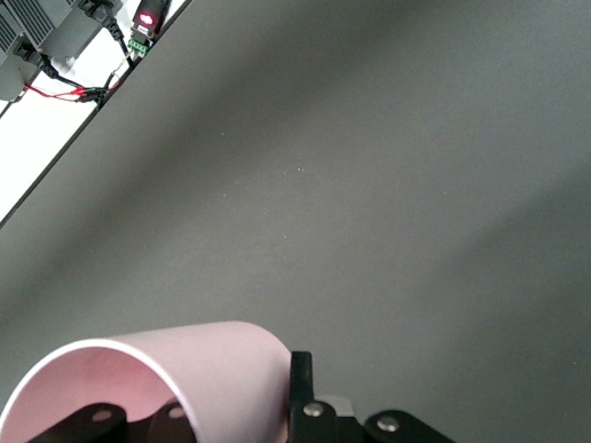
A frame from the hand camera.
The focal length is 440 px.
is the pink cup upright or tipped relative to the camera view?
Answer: on its side in the view
How far back from the lens is point (50,215)?
Answer: From where the picture was taken, point (50,215) is about 0.620 m away.
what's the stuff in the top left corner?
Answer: cables and electronics
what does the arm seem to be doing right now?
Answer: gripping a pink cup
Now find how far the cup at pixel (222,374) is from point (179,118).
Answer: Point (179,118) and the cup at pixel (222,374) sit about 0.473 m from each other.
Which is at a greater distance from the camera, point (378,222) or the cup at pixel (222,374)?
Answer: Of the pair point (378,222) and the cup at pixel (222,374), the one farther out is point (378,222).
